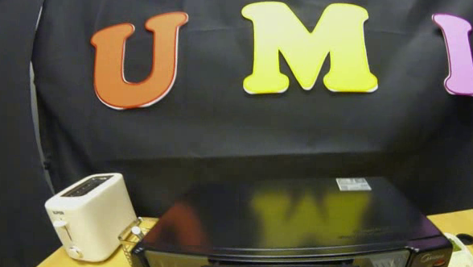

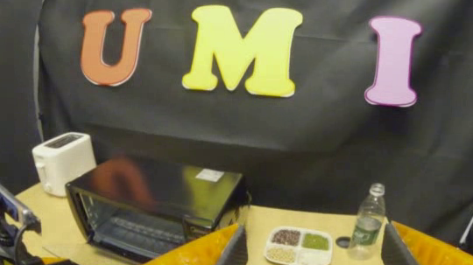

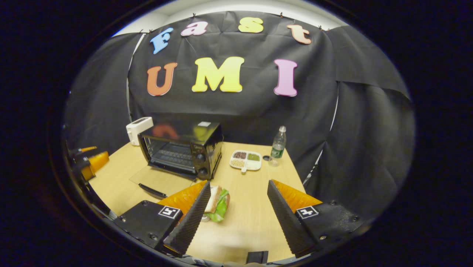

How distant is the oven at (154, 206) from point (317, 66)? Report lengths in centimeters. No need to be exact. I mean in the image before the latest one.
Measured point to point, point (317, 66) and the oven at (154, 206) are 59 cm apart.
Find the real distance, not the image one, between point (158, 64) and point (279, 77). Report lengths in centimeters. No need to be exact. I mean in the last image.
The real-world distance between point (158, 64) and point (279, 77) is approximately 95 cm.
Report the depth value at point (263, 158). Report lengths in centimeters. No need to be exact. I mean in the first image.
The depth of point (263, 158) is 58 cm.
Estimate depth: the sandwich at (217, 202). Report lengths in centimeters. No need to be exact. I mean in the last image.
Looking through the camera, the sandwich at (217, 202) is about 27 cm away.
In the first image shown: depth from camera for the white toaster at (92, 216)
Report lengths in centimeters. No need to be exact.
The white toaster at (92, 216) appears at a camera distance of 41 cm.
